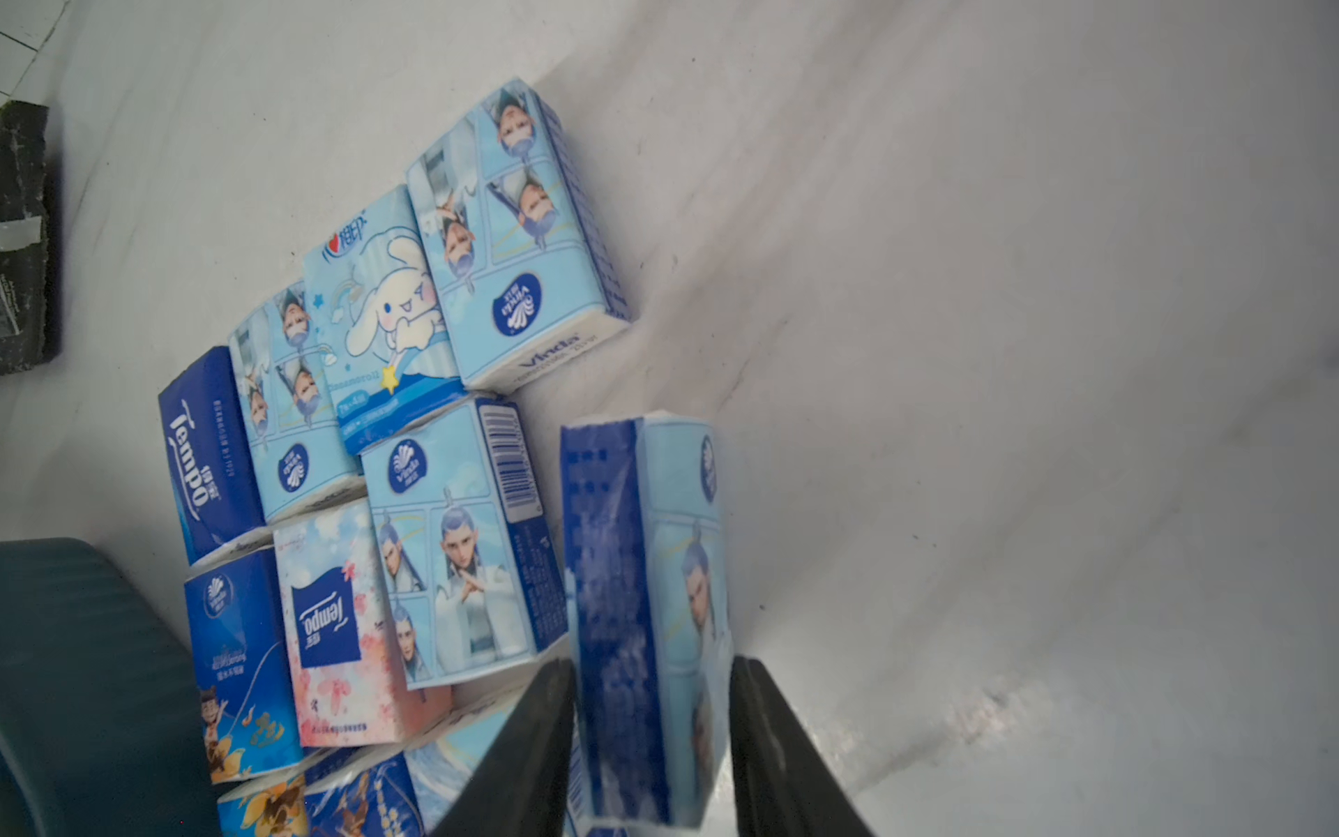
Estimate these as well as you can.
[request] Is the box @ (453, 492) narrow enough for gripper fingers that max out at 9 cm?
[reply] Yes.
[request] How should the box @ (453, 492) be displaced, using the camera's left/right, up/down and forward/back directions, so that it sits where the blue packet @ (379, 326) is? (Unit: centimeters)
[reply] left 3.0; up 4.9; forward 1.3
